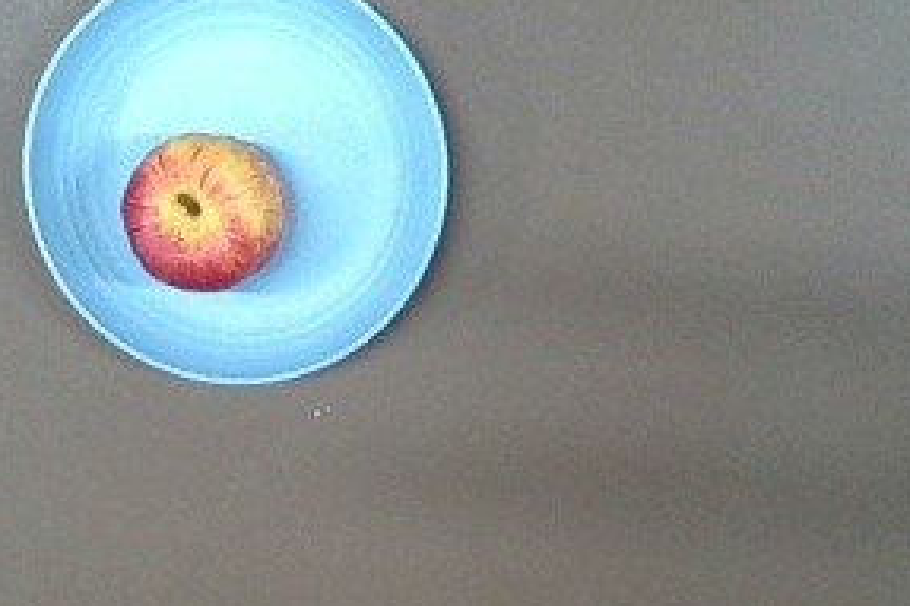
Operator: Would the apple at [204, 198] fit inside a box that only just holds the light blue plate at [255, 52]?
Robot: Yes.
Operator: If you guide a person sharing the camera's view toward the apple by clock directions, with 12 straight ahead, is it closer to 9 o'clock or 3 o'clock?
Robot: 9 o'clock.
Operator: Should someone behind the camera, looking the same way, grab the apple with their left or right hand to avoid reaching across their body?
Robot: Left.
